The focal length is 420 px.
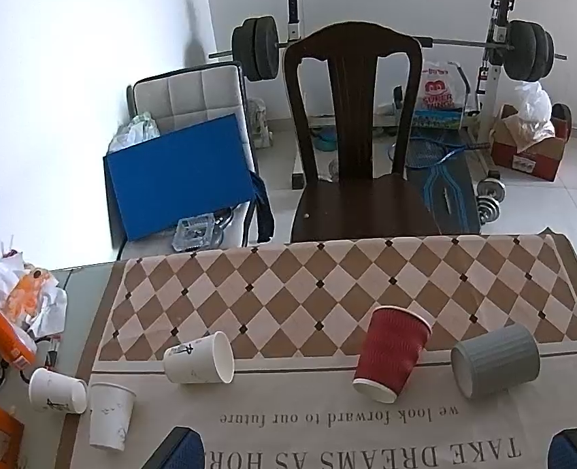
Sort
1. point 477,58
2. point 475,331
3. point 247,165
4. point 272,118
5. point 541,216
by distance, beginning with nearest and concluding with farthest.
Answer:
point 475,331 → point 247,165 → point 541,216 → point 477,58 → point 272,118

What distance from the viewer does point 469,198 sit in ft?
5.52

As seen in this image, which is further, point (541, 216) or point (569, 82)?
point (569, 82)

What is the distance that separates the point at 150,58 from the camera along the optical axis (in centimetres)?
150.1

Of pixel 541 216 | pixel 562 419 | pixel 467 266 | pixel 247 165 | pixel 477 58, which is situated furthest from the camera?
pixel 477 58

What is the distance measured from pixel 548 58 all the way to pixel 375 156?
969 millimetres

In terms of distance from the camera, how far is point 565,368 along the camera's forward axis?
0.50m

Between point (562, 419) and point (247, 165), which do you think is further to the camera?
point (247, 165)

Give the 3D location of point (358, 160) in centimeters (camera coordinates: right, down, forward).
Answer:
(22.4, -25.0, 137.3)

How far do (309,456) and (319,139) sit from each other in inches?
77.56

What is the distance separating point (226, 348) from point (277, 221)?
1.32 metres

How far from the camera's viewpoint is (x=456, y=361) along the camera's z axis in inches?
19.67

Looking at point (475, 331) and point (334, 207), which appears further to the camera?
point (334, 207)

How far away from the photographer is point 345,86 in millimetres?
1235

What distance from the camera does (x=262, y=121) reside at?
2.35 m

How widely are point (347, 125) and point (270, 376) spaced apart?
93.8 cm

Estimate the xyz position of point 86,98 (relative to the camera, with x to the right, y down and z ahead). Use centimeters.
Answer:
(-61.1, -42.1, 110.4)

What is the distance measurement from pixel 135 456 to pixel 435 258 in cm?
58.1

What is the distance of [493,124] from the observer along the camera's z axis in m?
2.00

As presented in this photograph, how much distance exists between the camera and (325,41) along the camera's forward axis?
116.7cm

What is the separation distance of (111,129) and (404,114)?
3.085 feet

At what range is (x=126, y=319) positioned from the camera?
27.63 inches

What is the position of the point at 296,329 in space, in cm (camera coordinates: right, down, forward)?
(1.1, 14.4, 63.1)
